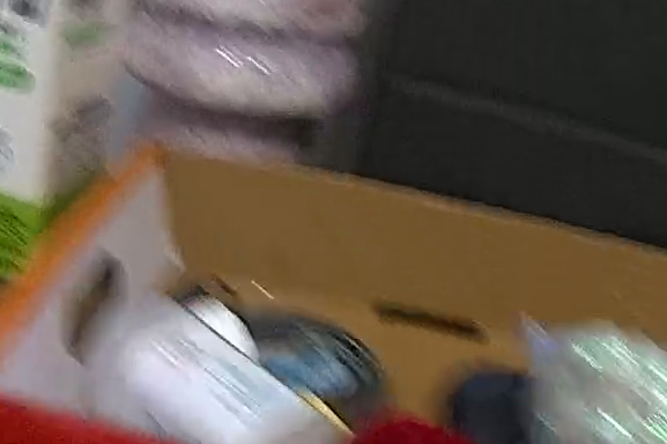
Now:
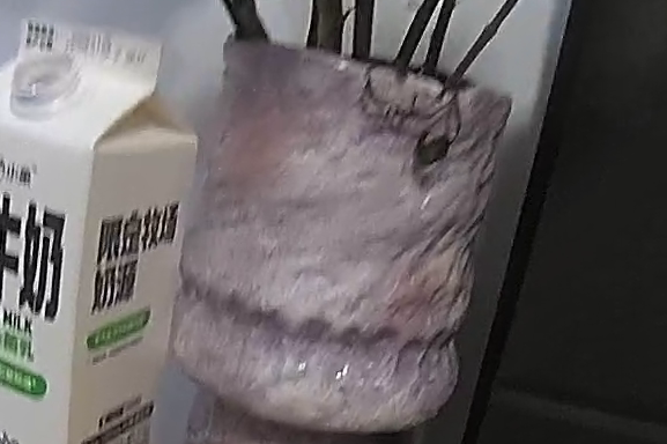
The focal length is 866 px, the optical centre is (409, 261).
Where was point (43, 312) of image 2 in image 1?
[32, 19]
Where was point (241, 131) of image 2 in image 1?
out of view
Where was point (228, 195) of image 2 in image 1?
out of view
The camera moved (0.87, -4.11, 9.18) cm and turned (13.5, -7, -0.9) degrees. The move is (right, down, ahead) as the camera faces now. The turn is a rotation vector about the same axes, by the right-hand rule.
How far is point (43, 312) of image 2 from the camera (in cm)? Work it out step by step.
Match in image 1: (32, 19)
Lens distortion: too large to triangulate
Estimated depth ≈ 28.6 cm
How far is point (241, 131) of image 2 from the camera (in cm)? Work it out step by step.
Match in image 1: out of view, so can't triangulate
Estimated depth ≈ 33.4 cm
